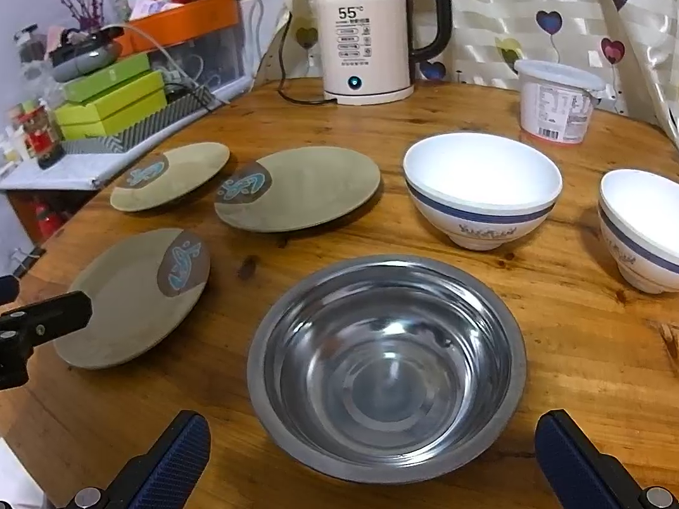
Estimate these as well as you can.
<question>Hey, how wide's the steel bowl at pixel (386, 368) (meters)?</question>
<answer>0.128 m.</answer>
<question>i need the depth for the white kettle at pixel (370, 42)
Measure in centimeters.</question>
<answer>45.9 cm.</answer>
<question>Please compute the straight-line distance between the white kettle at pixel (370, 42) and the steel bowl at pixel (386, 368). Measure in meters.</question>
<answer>0.471 m.</answer>
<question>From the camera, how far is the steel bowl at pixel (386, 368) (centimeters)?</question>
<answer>20.9 cm.</answer>
